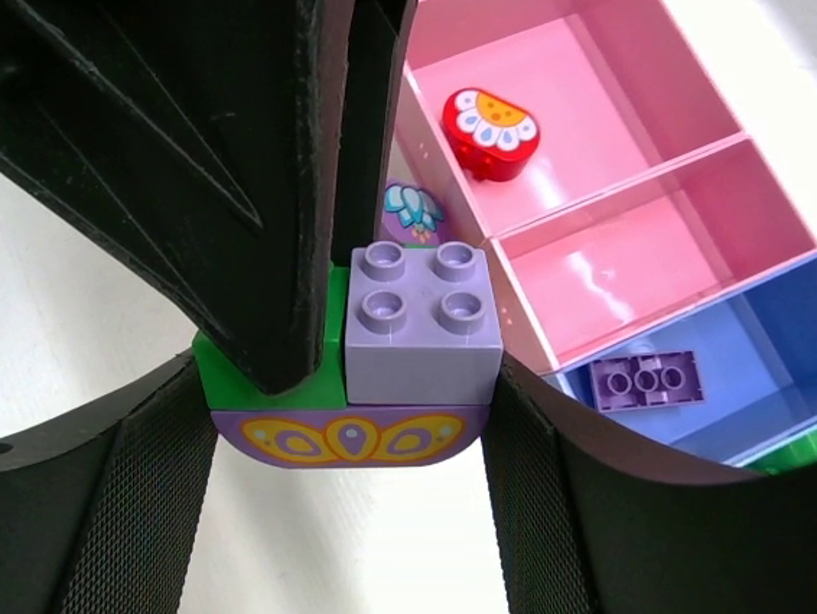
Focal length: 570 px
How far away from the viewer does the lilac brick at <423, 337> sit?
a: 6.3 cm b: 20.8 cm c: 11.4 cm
c
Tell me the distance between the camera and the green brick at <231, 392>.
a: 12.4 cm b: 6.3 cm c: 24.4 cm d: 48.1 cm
a
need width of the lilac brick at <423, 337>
3.1 cm.
